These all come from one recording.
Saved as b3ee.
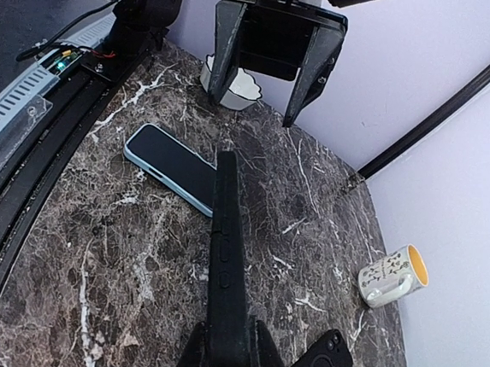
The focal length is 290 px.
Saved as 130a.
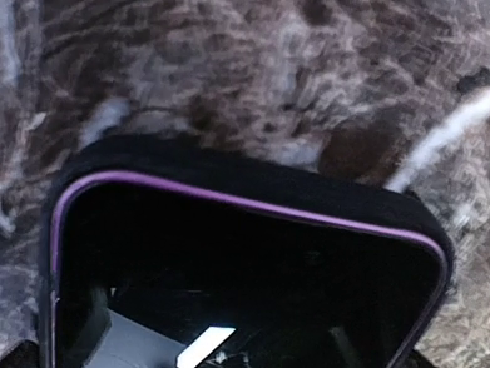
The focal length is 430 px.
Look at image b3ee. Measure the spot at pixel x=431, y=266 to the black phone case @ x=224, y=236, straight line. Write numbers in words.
sixty-nine centimetres
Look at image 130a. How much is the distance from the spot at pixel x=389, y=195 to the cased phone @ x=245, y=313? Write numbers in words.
three centimetres
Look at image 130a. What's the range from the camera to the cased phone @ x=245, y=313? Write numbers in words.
eight centimetres
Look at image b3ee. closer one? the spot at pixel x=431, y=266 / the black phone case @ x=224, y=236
the black phone case @ x=224, y=236
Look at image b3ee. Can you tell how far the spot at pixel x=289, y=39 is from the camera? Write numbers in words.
twenty centimetres
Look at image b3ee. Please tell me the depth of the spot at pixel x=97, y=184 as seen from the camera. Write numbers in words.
thirty centimetres
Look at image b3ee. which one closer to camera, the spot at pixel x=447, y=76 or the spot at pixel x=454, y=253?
the spot at pixel x=454, y=253
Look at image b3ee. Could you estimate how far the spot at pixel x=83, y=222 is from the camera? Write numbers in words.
twenty-six centimetres
